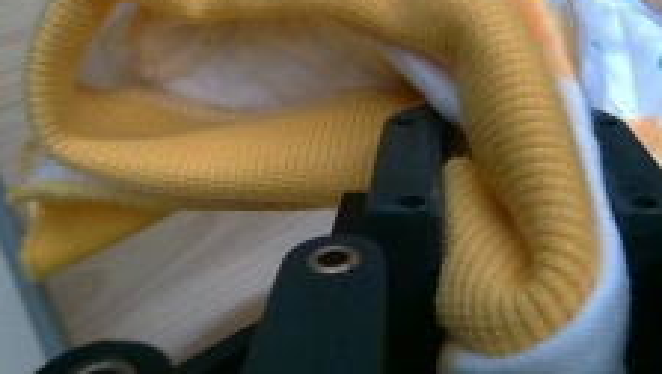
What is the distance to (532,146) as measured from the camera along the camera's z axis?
0.238 ft

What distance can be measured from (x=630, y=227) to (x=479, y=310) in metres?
0.02

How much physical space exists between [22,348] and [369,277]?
0.23 metres

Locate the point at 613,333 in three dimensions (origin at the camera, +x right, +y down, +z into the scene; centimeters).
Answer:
(3.0, 1.6, 6.6)

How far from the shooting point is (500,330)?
0.07 metres

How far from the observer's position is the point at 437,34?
8.3 cm

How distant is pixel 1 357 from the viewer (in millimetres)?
257

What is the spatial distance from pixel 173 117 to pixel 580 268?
2.79 inches

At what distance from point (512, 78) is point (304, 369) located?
1.64 inches

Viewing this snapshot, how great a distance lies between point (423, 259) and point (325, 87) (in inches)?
1.62

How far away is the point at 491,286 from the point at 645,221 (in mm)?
19

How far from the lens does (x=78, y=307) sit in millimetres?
270

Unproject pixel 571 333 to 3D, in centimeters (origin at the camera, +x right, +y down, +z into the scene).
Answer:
(2.5, 1.5, 6.5)

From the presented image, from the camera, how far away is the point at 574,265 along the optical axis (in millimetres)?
66

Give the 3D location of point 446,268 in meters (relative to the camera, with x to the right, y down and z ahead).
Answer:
(0.014, 0.009, 0.075)

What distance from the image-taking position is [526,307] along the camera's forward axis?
66 mm

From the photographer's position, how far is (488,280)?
0.233ft

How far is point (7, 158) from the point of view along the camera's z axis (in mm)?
312
